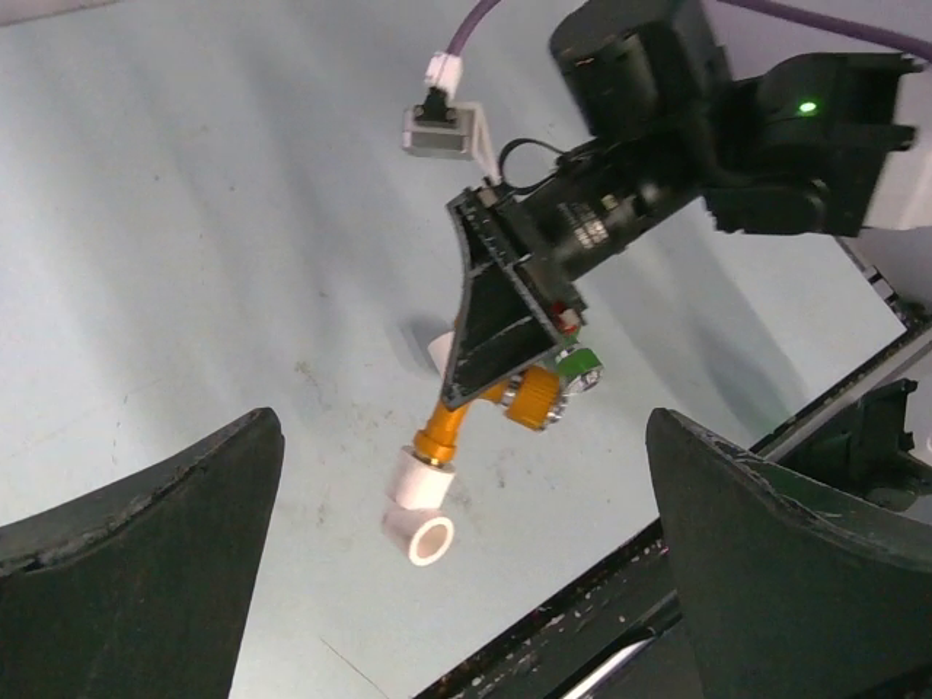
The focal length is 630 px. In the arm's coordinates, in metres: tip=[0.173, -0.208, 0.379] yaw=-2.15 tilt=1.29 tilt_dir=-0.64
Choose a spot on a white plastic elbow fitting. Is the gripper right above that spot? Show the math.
White plastic elbow fitting: pixel (417, 524)
Where the gripper would land: (360, 557)
Offset right in the picture ≈ 0.028 m
Offset up in the picture ≈ 0.011 m
Picture right, in the arm's axes = (cos(yaw), sin(yaw)) = (cos(-2.15), sin(-2.15)) = (-0.547, -0.837)
Picture up, in the arm's axes = (-sin(yaw), cos(yaw)) = (0.837, -0.547)
Move = offset right × picture right + offset up × picture up = 0.028 × (-0.547, -0.837) + 0.011 × (0.837, -0.547) = (-0.006, -0.029) m
New position = tip + move = (0.173, -0.208) + (-0.006, -0.029) = (0.167, -0.237) m
Distance to move = √((-0.006)² + (-0.029)²) = 0.030 m
Lined up (within 0.02 m)? 0.030 ≥ 0.02, so no
